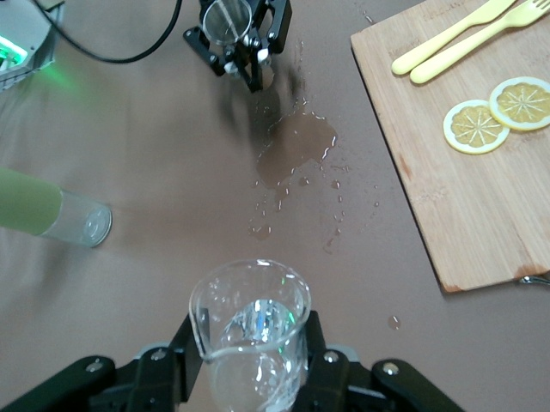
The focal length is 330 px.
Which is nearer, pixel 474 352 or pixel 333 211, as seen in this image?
pixel 474 352

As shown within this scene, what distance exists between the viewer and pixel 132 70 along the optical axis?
0.608m

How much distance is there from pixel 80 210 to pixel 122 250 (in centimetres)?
7.9

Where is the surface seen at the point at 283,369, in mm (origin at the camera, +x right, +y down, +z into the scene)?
(3, 69, 142)

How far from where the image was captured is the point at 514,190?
0.299 meters

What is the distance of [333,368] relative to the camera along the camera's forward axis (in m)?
0.109

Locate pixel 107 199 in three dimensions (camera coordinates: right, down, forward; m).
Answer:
(-0.269, -0.013, 0.526)

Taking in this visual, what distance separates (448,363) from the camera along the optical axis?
292 mm

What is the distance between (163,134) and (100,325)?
294mm

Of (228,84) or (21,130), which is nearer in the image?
(228,84)

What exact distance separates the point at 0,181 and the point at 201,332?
15.10 inches

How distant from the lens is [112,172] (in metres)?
0.543

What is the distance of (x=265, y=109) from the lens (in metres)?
0.460

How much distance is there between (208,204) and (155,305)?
14.7 centimetres

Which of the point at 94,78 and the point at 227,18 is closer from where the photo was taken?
the point at 227,18

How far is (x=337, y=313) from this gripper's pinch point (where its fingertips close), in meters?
0.198

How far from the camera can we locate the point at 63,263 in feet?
1.705

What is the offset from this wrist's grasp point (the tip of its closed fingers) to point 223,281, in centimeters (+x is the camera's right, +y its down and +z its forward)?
(-1.8, -2.0, 1.5)

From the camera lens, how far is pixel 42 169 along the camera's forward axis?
62.0cm

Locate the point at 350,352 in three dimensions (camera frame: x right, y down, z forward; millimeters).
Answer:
(68, 135, 307)

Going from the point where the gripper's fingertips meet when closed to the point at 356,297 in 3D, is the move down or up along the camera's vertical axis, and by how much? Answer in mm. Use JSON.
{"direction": "down", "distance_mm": 32}

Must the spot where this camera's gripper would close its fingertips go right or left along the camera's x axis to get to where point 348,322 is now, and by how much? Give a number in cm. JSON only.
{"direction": "right", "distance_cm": 8.3}

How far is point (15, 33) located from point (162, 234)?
2.078 ft

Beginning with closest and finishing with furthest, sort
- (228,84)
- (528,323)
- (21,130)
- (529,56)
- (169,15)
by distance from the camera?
(528,323) < (529,56) < (228,84) < (169,15) < (21,130)

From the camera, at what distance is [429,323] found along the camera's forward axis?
12.10 inches

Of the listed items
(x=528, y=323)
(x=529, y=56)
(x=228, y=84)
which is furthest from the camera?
(x=228, y=84)

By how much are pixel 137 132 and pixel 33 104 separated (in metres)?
0.346
